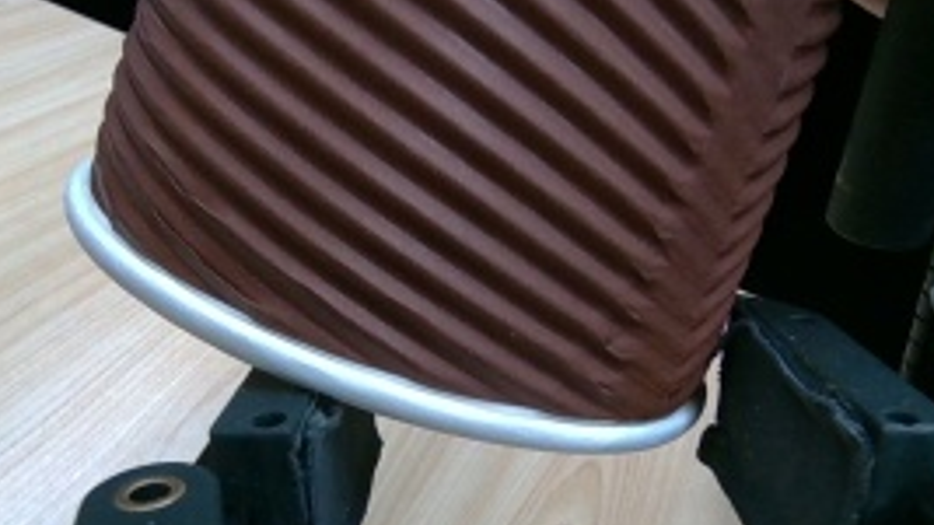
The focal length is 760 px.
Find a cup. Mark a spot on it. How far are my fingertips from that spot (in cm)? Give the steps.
Where the fingertips would meet: pixel (566, 421), depth ≈ 11.2 cm
Cup: pixel (456, 169), depth ≈ 7.5 cm
Forward = object depth − fingertip depth = 7.5 − 11.2 = -3.7 cm
Right of the fingertips ≈ -1.4 cm
Down from the fingertips ≈ -2.7 cm
Total distance = √(forward² + right² + down²) = √((-3.7)² + (-1.4)² + (-2.7)²) = 4.8 cm
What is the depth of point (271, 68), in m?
0.07
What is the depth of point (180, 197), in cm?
7.9
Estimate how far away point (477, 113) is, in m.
0.07
